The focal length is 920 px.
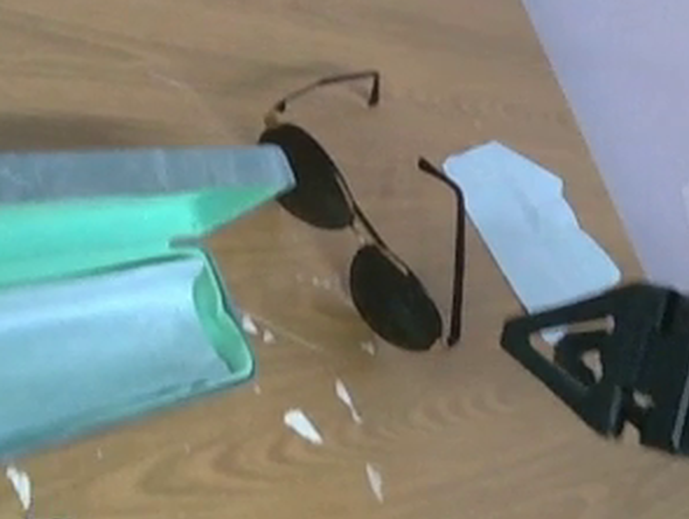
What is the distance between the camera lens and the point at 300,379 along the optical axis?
1.434ft

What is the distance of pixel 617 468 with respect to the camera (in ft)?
1.937

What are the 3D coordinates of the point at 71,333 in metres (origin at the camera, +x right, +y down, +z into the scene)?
(-0.106, 0.028, 0.361)

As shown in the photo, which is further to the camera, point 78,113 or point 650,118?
point 650,118

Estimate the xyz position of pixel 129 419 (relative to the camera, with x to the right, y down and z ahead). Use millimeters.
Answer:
(-84, 63, 367)

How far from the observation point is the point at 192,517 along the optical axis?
1.203 feet

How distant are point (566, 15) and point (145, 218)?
628 millimetres

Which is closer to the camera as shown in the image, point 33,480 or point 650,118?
point 33,480

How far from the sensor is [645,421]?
1.196 ft

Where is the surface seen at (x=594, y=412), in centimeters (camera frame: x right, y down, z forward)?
(10.5, 6.4, 38.2)

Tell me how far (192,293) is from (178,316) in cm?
1.3

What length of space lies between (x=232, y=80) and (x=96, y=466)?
0.231m

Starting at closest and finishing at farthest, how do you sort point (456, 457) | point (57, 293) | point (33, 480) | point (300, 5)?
point (33, 480) → point (57, 293) → point (456, 457) → point (300, 5)

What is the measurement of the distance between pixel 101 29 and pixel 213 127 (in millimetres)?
71

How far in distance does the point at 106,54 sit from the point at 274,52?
0.119 metres

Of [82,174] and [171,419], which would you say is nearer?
[82,174]

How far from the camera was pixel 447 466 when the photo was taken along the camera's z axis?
0.480m

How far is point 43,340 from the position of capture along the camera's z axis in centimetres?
35.2

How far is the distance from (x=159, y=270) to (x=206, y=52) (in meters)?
0.155

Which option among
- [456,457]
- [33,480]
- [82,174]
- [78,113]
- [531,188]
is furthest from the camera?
[531,188]

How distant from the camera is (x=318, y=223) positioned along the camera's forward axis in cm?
49.2

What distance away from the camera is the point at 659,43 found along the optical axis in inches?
31.22

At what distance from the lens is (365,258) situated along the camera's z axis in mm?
493
